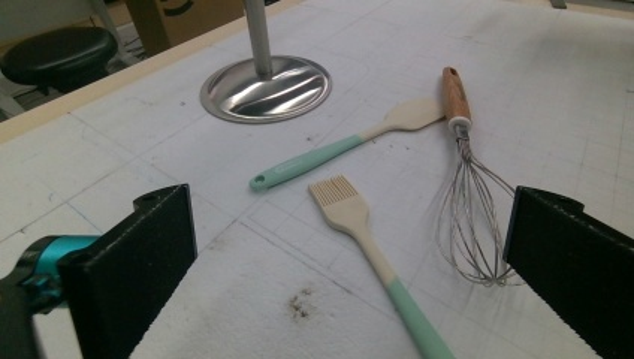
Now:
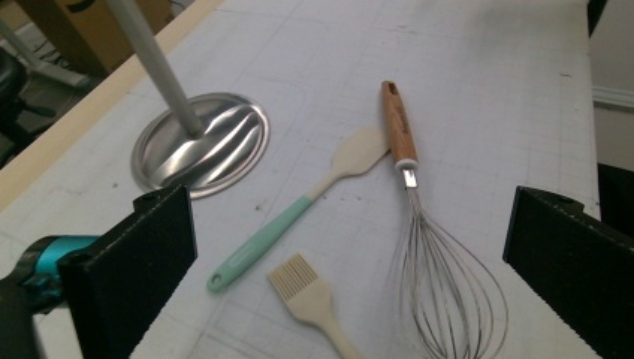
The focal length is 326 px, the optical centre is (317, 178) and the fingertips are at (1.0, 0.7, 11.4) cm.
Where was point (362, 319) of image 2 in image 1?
[395, 237]
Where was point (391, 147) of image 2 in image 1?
[445, 113]
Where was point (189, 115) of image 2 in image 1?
[265, 62]
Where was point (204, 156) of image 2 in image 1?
[268, 96]
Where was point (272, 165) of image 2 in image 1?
[329, 111]
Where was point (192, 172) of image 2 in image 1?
[255, 105]
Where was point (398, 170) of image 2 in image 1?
[451, 127]
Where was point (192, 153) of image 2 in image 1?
[258, 91]
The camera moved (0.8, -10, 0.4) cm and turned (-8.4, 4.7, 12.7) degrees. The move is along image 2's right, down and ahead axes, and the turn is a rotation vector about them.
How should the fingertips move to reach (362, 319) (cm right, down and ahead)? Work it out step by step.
In image 1: (395, 237)
Lens distortion: small
Without the rotation = (395, 237) rotated by (8.4, -4.7, -12.7) degrees = (372, 173)
Disparity in y = 173 - 319 = -146 px
Pixels from centre = 173 - 178 = -5 px
Depth = (focal length * move down - pixels from centre * move ahead) / disparity = (326 * (-10) - (-5) * 0.4) / (-146) = (-3260 - (-2)) / (-146) = -3258 / (-146) = 22.3 cm
Right of the camera = (x - centre x) * depth / focal length = (362 - 317) * 22.3 / 326 = 3.1 cm
Down from the camera = (y - centre y) * depth / focal length = (319 - 178) * 22.3 / 326 = 9.6 cm
From the fingertips = (right, down, depth) - fingertips = (3.1, 9.6, 22.3) - (1.0, 0.7, 11.4) = (2.1, 8.9, 10.9) cm
Between the fingers? no
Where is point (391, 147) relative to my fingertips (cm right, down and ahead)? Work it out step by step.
In image 1: (445, 113)
Lens distortion: small
Without the rotation = (445, 113) rotated by (8.4, -4.7, -12.7) degrees = (397, 40)
Disparity in y = 40 - 147 = -107 px
Pixels from centre = 40 - 178 = -138 px
Depth = (focal length * move down - pixels from centre * move ahead) / disparity = (326 * (-10) - (-138) * 0.4) / (-107) = (-3260 - (-55.2)) / (-107) = -3204.8 / (-107) = 30.0 cm
Right of the camera = (x - centre x) * depth / focal length = (391 - 317) * 30.0 / 326 = 6.8 cm
Down from the camera = (y - centre y) * depth / focal length = (147 - 178) * 30.0 / 326 = -2.9 cm
From the fingertips = (right, down, depth) - fingertips = (6.8, -2.9, 30.0) - (1.0, 0.7, 11.4) = (5.8, -3.6, 18.6) cm
Between the fingers? no
